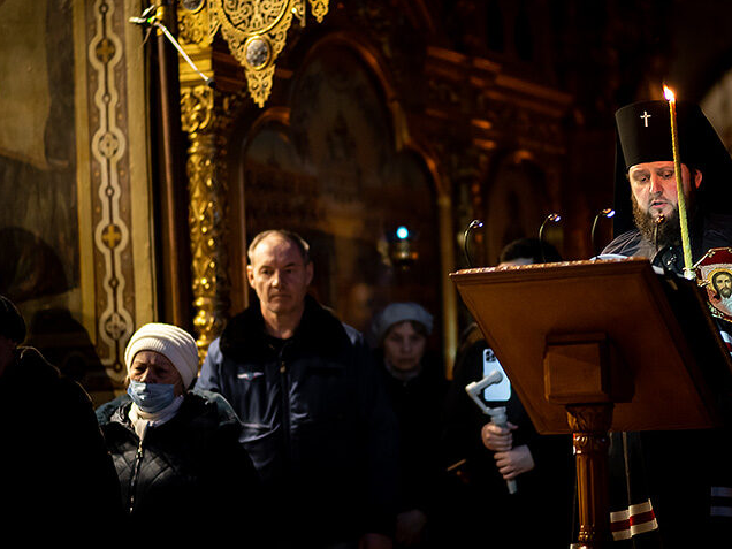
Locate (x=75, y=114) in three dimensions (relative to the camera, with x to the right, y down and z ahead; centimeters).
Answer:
(-165, -91, 702)

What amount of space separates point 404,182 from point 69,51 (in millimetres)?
2740

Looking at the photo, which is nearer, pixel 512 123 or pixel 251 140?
pixel 251 140

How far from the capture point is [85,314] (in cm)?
692

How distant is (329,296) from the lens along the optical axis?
8120mm

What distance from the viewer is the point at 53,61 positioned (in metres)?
7.11

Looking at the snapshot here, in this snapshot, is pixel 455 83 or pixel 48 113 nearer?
pixel 48 113

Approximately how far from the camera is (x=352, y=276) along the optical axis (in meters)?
8.33

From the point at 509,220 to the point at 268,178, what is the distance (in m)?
2.96

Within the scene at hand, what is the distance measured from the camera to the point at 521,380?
3.37m

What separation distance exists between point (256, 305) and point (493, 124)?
14.9 feet

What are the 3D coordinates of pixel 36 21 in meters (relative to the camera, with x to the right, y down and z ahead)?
(-1.91, -1.46, 7.16)

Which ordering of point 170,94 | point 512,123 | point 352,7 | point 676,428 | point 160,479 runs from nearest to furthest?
point 676,428 < point 160,479 < point 170,94 < point 352,7 < point 512,123

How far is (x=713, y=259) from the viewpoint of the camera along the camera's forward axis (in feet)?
13.1

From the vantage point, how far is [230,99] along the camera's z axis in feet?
23.1

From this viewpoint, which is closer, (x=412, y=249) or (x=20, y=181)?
(x=20, y=181)

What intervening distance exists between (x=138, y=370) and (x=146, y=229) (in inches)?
83.0

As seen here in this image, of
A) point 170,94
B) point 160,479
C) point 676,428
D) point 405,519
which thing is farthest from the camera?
point 170,94

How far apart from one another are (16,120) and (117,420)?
2986 mm

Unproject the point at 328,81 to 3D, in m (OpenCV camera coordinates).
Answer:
(-0.25, -1.28, 8.13)

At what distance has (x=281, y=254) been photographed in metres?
5.36

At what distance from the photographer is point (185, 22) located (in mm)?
6842

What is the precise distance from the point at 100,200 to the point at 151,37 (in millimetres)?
957
